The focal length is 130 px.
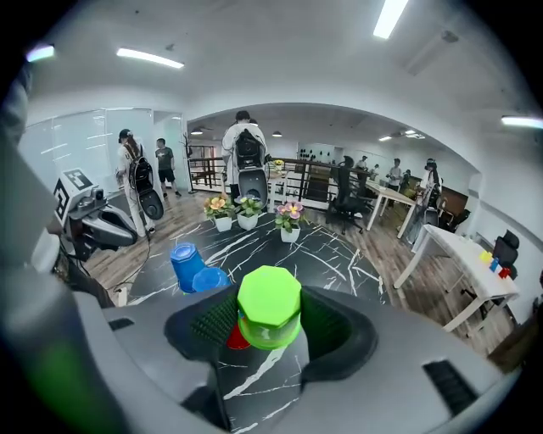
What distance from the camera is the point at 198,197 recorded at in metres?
3.012

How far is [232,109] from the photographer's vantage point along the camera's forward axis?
220.3 centimetres

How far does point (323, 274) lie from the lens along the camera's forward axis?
1.172 feet

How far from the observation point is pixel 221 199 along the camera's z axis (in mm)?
485

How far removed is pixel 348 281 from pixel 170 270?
1.775ft

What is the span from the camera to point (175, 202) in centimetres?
277.1

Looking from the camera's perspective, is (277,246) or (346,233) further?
(346,233)

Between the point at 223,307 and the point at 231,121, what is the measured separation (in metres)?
4.723

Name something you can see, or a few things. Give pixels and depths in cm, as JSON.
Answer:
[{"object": "green cup", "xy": [269, 315], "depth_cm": 7.7}]

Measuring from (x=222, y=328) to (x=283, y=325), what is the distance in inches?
1.66

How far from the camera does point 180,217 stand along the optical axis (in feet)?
6.970

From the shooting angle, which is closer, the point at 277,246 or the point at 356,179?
the point at 277,246

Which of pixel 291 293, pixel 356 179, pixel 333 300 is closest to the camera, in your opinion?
pixel 333 300

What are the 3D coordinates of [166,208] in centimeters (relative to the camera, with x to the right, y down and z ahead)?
(-231.5, -31.3, 241.7)

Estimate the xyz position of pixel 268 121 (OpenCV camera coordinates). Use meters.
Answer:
(-0.056, -3.294, 3.543)

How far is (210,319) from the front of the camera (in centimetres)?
5.7

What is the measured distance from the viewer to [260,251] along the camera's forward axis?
437mm

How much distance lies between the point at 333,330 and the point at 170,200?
3905mm
